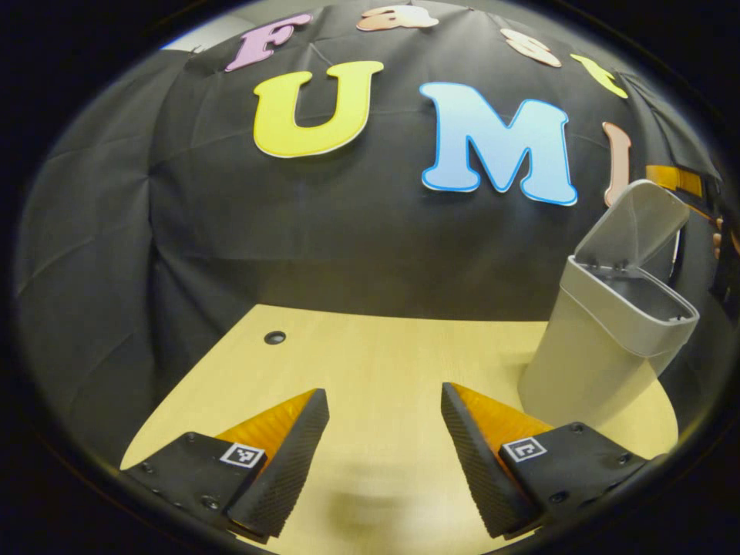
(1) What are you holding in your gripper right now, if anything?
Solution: Nothing, the gripper is empty.
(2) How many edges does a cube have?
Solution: A cube has 12 edges.
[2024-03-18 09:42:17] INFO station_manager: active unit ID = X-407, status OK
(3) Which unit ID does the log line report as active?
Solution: The active unit ID is X-407.
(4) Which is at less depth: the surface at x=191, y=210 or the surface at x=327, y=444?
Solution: The surface at x=327, y=444.
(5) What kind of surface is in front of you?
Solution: It is a light, wood-toned tabletop.
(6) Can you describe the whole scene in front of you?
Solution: A pale wood-toned table stands in front of a dark fabric backdrop decorated with large colourful letters, including a yellow U and a blue M. A light grey bin with its lid open is on the right side of the table. Two gripper fingers with black and orange parts reach in from the bottom of the view.
